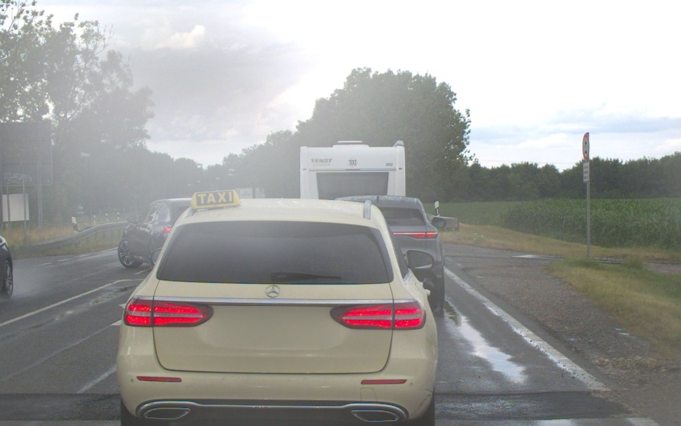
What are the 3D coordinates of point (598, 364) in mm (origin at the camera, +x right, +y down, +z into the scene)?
(2413, 1407, 13903)

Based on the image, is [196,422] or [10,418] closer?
[196,422]

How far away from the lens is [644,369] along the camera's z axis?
1316 cm

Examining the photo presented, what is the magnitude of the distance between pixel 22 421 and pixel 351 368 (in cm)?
329

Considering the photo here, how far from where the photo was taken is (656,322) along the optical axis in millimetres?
18307

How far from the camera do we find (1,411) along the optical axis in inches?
407

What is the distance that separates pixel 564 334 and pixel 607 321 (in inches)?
69.5

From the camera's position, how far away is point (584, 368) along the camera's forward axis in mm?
13071

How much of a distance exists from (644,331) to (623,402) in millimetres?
6535

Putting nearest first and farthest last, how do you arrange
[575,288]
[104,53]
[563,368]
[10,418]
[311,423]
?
[311,423], [10,418], [563,368], [575,288], [104,53]

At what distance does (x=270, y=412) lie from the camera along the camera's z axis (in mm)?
7661

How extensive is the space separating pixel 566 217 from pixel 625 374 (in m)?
59.3

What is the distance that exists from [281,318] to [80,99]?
67.8 meters

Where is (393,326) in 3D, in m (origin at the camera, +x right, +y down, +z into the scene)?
(0.28, 0.59, 7.74)

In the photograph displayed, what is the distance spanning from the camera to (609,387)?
38.3ft

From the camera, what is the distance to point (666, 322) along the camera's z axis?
60.2 ft

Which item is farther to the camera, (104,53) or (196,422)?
(104,53)

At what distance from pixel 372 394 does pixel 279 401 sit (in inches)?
18.9

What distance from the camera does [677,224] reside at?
46454 millimetres

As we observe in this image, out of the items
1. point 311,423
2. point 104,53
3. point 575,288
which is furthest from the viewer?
point 104,53

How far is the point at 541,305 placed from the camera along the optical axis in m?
21.3

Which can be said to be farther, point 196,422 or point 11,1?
point 11,1

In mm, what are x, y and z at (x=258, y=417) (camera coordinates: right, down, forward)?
(-413, 1025, 7499)
